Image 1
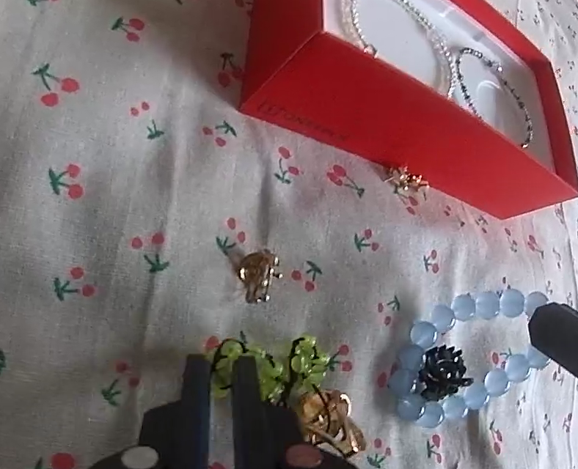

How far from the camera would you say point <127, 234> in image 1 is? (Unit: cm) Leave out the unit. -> 12.6
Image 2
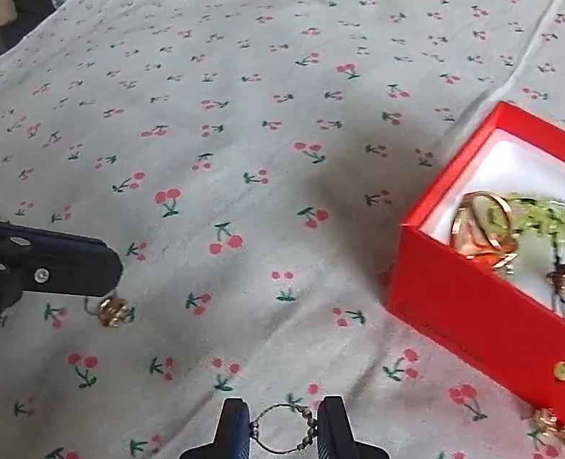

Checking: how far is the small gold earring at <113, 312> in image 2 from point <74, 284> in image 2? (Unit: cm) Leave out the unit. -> 3.5
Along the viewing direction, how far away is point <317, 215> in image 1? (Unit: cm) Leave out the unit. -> 17.2
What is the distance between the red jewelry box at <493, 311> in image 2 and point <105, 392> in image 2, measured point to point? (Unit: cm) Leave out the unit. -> 14.2
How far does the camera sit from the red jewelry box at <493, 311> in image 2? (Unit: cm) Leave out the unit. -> 13.0
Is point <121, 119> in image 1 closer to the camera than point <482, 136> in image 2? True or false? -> True
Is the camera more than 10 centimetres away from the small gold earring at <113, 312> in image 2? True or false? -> True
